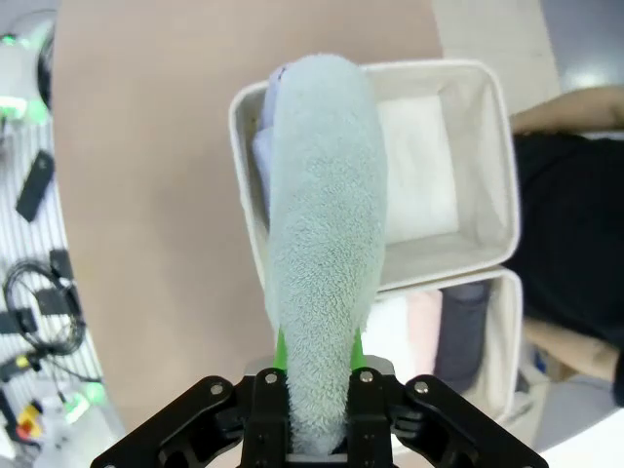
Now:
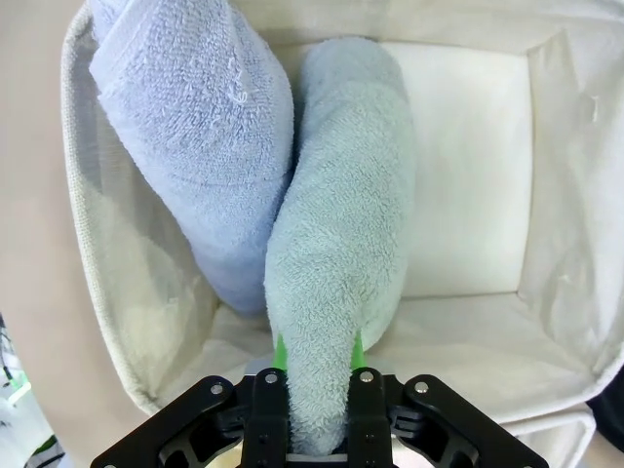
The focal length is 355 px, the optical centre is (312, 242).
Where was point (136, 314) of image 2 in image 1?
[261, 248]
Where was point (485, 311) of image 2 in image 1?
[439, 242]
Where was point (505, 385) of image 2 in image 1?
[455, 262]
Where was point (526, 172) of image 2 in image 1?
[448, 160]
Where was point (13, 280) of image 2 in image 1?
[100, 286]
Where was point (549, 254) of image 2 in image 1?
[468, 201]
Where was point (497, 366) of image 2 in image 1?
[449, 258]
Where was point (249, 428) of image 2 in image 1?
on the gripper
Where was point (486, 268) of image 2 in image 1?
[435, 220]
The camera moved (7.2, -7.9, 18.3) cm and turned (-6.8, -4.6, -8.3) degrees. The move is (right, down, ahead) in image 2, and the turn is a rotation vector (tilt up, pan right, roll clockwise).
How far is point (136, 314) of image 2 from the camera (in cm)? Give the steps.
Match in image 1: (261, 248)
Lens distortion: too large to triangulate
Depth by eye ≈ 16.8 cm
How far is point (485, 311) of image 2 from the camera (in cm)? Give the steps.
Match in image 1: (439, 242)
Lens distortion: too large to triangulate
Depth by eye ≈ 25.0 cm
